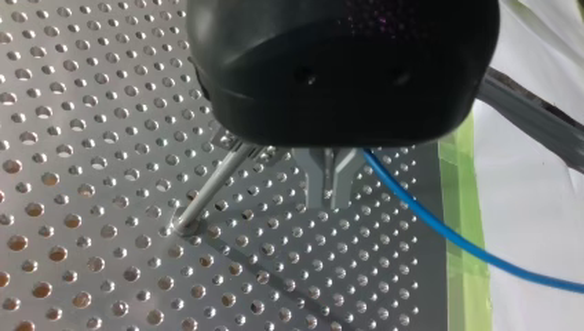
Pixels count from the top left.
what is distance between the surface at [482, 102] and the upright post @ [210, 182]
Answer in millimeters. The Euclidean distance from the surface at [482, 102] to the upright post @ [210, 182] measures 390 millimetres.
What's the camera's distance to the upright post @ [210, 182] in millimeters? From where the picture was taken, the upright post @ [210, 182] is about 215 millimetres away.
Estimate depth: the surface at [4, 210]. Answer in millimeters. From the lens, the surface at [4, 210] is about 226 millimetres away.
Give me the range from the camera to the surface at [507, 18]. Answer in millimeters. Relative to the camera, the surface at [507, 18] sits at a depth of 652 millimetres.
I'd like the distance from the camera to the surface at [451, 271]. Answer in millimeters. The camera sees the surface at [451, 271] at a depth of 366 millimetres.
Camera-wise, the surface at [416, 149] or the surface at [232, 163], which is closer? When the surface at [416, 149] and the surface at [232, 163] are compared by distance to the camera, the closer is the surface at [232, 163].
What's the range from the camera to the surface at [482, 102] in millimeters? From the lens, the surface at [482, 102] is about 491 millimetres away.
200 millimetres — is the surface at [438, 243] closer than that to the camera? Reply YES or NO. NO
